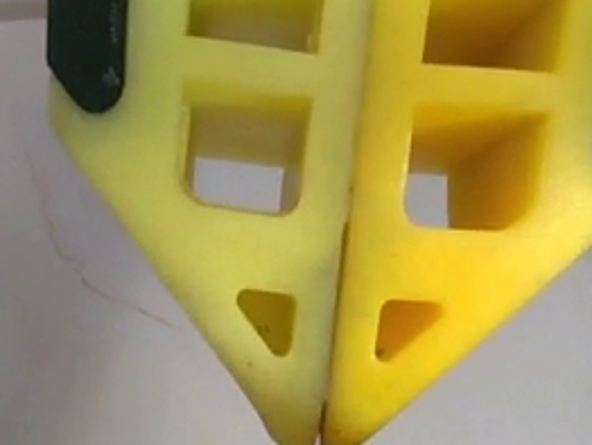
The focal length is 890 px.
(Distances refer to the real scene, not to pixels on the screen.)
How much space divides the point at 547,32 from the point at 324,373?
0.033 meters

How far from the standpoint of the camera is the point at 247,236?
72mm

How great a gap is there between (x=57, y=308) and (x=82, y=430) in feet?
0.247

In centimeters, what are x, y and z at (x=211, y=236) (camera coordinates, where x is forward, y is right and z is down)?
(7.2, -0.7, 0.1)

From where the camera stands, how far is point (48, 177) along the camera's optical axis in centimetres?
48.2

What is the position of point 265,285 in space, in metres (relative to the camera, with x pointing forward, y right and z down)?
(0.073, -0.003, 0.005)

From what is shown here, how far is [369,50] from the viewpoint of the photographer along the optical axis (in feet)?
0.225

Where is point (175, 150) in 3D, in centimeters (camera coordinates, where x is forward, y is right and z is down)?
(7.0, -1.0, -0.6)

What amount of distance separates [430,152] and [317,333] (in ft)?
0.064

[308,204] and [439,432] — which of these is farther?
[439,432]

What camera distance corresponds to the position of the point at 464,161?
0.278 feet

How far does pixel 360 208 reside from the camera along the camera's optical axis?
72 millimetres

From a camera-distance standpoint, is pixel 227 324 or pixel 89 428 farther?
pixel 89 428

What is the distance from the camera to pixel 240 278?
0.073 metres

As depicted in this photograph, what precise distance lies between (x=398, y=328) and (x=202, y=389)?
0.282 m

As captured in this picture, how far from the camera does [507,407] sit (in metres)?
0.327

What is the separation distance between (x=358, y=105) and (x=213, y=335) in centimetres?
2.3

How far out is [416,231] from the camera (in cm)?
7.3

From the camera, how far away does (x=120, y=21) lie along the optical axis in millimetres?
67

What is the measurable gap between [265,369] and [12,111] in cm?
50.7

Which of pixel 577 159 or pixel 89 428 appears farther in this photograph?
pixel 89 428
